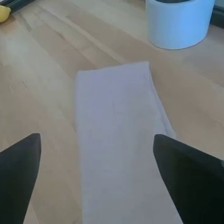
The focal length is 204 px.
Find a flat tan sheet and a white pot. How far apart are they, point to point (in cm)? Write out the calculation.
Flat tan sheet: at (116, 124), depth ≈ 26.0 cm
White pot: at (178, 22), depth ≈ 28.6 cm
Difference in the image plane ≈ 17.1 cm
Depth difference = 28.6 − 26.0 = 2.6 cm
Total distance = √(difference in the image plane² + depth difference²) = √(17.1² + 2.6²) = 17.3 cm
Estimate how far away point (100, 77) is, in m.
0.303
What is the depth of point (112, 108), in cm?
27.5
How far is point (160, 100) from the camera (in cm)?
27.0
